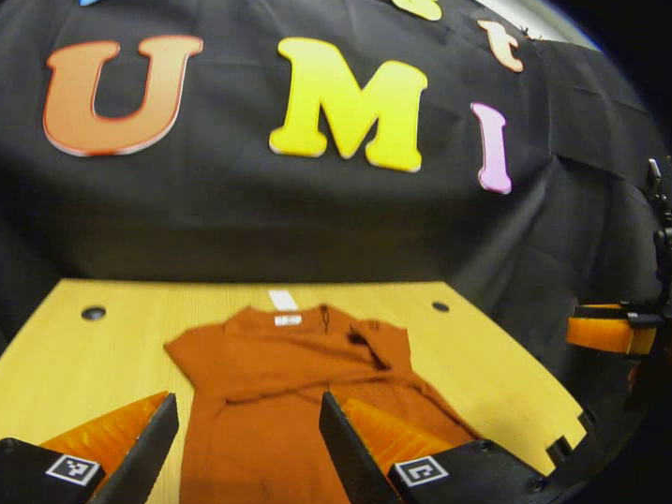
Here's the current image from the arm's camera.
Looking at this photo, what's the depth of the spot at pixel 231,146? A rough figure will do. Use a full sentence.
Answer: By my estimate, the spot at pixel 231,146 is 501 millimeters from the camera.
Tell me the distance from the camera to the spot at pixel 10,234. A rough figure will do. Use a full sentence.
Answer: The distance from the camera to the spot at pixel 10,234 is 363 millimeters.
How far away does the spot at pixel 283,347 sit from the point where this was shot? A rough figure will do. Use a full sentence.
Answer: By my estimate, the spot at pixel 283,347 is 438 millimeters from the camera.
Report the depth value at the spot at pixel 156,190. A rough figure will do. Use a full sentence.
Answer: The spot at pixel 156,190 lies at roughly 477 millimeters from the camera.
